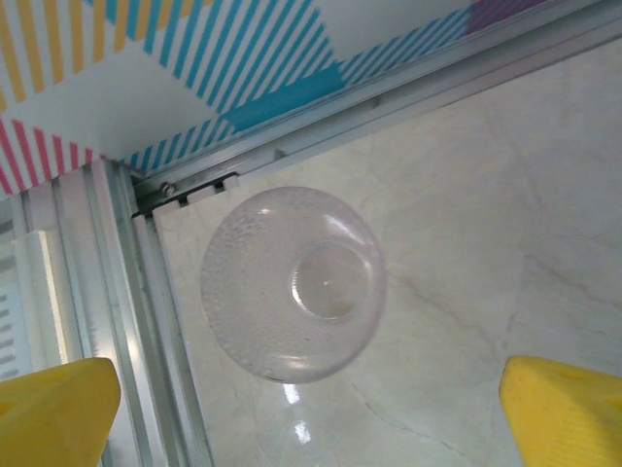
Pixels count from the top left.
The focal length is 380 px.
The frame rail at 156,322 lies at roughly 24.6 cm from the camera.
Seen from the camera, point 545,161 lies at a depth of 19.6 cm.
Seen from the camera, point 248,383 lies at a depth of 22.4 cm.
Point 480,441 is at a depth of 18.8 cm.
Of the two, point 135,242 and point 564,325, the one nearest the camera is point 564,325.
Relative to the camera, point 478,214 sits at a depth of 20.1 cm.
